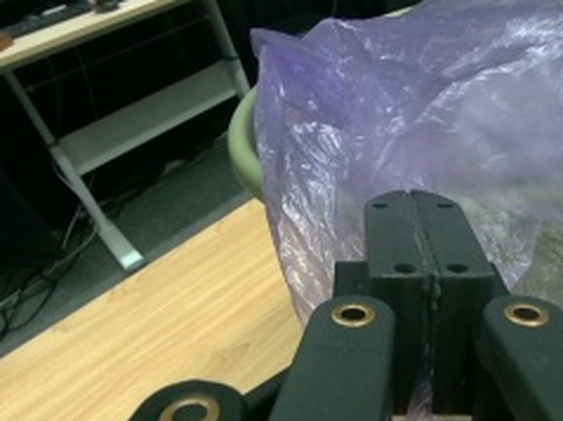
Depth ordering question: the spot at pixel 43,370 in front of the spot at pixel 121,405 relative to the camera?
no
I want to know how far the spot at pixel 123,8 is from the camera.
1595 millimetres
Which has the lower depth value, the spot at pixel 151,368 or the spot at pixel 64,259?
the spot at pixel 151,368
